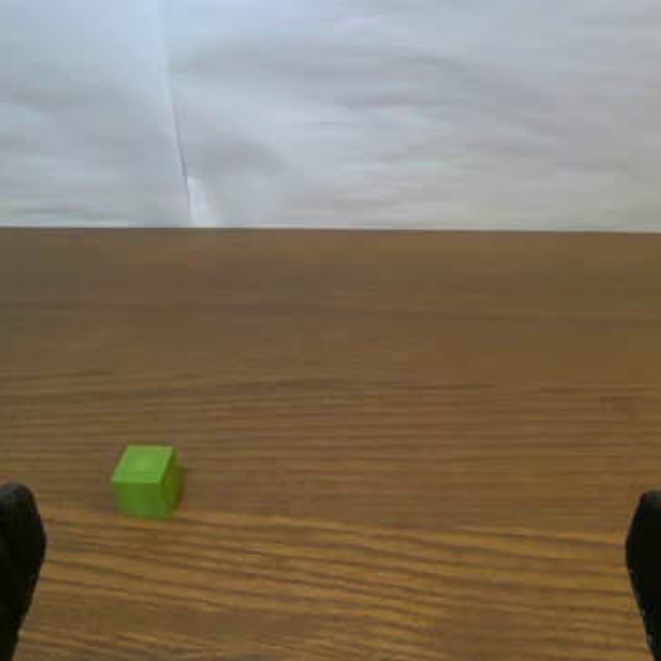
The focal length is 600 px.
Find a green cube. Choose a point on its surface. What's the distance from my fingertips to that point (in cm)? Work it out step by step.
Where the fingertips would meet: pixel (333, 521), depth ~ 9.9 cm
Green cube: pixel (147, 480), depth ~ 30.9 cm
Forward = object depth - fingertip depth = 30.9 - 9.9 = 21.0 cm
Right of the fingertips ~ -9.5 cm
Down from the fingertips ~ 4.3 cm
Total distance = sqrt(forward**2 + right**2 + down**2) = sqrt(21.0**2 + (-9.5)**2 + 4.3**2) = 23.4 cm
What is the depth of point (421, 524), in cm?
30.8
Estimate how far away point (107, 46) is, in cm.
56.5
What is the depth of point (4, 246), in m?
0.63
